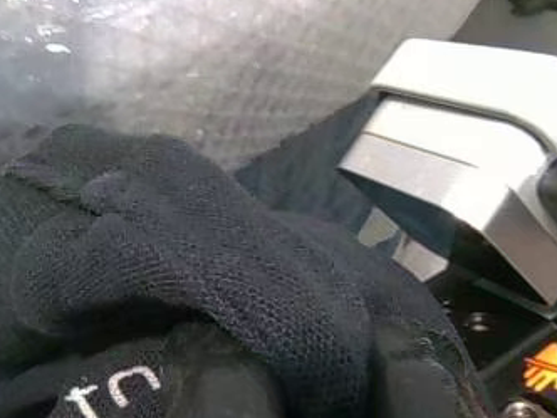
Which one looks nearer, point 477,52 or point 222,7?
point 477,52

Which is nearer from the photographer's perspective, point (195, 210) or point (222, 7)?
point (195, 210)

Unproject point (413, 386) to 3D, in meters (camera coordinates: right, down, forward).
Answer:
(0.014, 0.019, 0.071)

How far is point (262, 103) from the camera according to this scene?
21.7 cm

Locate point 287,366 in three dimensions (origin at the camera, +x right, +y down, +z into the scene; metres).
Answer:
(0.001, 0.018, 0.076)

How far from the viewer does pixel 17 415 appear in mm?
96

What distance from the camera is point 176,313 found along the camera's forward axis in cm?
8.7

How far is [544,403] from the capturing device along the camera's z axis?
0.431 ft

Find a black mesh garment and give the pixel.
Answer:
(190, 287)

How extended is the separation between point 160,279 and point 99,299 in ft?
0.042

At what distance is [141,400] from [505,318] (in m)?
0.089

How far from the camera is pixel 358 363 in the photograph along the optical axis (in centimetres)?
7.7

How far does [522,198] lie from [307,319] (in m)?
0.045

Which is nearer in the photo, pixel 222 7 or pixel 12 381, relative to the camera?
pixel 12 381

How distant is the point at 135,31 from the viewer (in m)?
0.147

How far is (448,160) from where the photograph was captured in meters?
0.109

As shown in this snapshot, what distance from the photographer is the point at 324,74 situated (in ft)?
0.786

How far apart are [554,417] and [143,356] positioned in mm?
78
